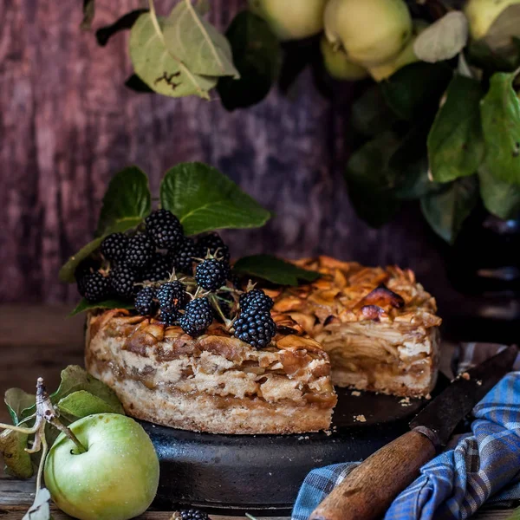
> Which is nearer in depth, the yellow-green fruit near (340, 63) or the metal knife blade?
The metal knife blade.
> Using depth, how far is the blackberry near (165, 230) from the yellow-green fruit near (340, 63)? Round it.
23 centimetres.
> need distance the dark round tray near (271, 456) to the metal knife blade near (463, 396)
Round it.
14 centimetres.
> The apple pie near (283, 371): less than 50 centimetres from camera? Answer yes or no.
No.
> Which one is more distant from the lens: the spot at (211, 282) or the spot at (334, 287)?
The spot at (334, 287).
> How far off is the dark round tray from whoever took this picture? Round it.
69 centimetres.
